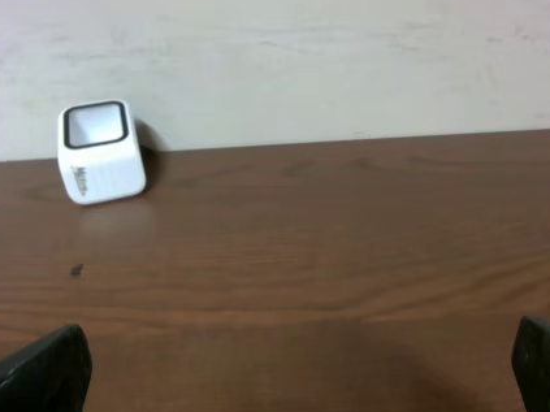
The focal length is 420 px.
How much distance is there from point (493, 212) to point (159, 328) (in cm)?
34.1

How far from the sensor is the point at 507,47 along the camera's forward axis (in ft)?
1.698

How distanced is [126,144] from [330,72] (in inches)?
10.53

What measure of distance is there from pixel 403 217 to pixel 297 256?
0.125 m

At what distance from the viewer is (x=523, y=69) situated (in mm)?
532

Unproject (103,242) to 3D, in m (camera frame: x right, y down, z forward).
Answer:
(-0.174, 0.037, 0.437)

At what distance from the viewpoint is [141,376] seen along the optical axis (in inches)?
11.52

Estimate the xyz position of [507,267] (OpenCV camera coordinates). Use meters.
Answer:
(0.202, 0.053, 0.355)

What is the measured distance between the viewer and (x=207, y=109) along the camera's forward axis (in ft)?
1.884

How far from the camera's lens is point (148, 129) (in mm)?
591

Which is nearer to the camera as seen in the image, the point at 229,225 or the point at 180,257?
the point at 180,257

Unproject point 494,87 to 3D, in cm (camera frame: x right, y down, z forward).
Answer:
(29.3, -15.8, 54.6)

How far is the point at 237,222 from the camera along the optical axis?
0.449m

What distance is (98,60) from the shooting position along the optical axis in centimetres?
54.1

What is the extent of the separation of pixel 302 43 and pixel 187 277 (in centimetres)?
32.2

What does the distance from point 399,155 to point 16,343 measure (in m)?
0.461

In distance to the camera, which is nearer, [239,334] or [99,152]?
[239,334]

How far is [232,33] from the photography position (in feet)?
1.701

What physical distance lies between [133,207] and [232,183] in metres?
0.117

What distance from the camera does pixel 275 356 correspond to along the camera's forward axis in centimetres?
29.8

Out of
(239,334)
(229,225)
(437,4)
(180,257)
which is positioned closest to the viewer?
(239,334)

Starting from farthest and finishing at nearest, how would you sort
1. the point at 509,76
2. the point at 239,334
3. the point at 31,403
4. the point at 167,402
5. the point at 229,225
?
the point at 509,76
the point at 229,225
the point at 239,334
the point at 167,402
the point at 31,403

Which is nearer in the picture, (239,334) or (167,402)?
(167,402)
